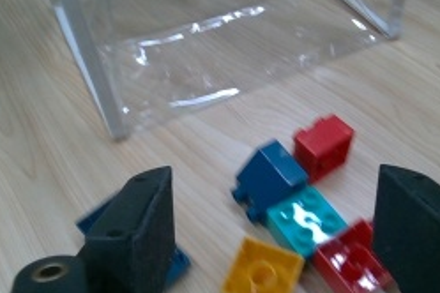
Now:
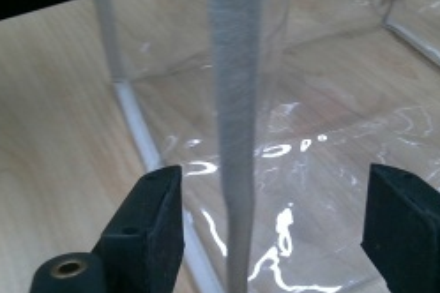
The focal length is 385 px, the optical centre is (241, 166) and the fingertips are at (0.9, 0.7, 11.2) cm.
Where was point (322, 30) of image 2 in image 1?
out of view
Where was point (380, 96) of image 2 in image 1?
out of view
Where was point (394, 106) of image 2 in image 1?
[263, 1]
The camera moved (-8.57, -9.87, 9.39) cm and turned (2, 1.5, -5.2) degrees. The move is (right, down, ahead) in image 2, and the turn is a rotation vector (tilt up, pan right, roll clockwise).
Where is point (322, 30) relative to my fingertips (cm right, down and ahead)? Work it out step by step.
Match in image 1: out of view, so can't triangulate
Estimated depth ≈ 33.2 cm
Right of the camera = (x − centre x) × depth ÷ focal length = (322 − 241) × 33.2 ÷ 385 = 7.0 cm
Down from the camera = (y − centre y) × depth ÷ focal length = (30 − 166) × 33.2 ÷ 385 = -11.7 cm
Offset = (right, down, depth) − fingertips = (7.0, -11.7, 33.2) − (0.9, 0.7, 11.2) = (6.1, -12.4, 22.0) cm
Between the fingers? no
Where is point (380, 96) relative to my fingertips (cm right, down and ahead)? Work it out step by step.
Match in image 1: out of view, so can't triangulate
Estimated depth ≈ 28.3 cm
Right of the camera = (x − centre x) × depth ÷ focal length = (380 − 241) × 28.3 ÷ 385 = 10.2 cm
Down from the camera = (y − centre y) × depth ÷ focal length = (96 − 166) × 28.3 ÷ 385 = -5.1 cm
Offset = (right, down, depth) − fingertips = (10.2, -5.1, 28.3) − (0.9, 0.7, 11.2) = (9.3, -5.8, 17.1) cm
Between the fingers? no
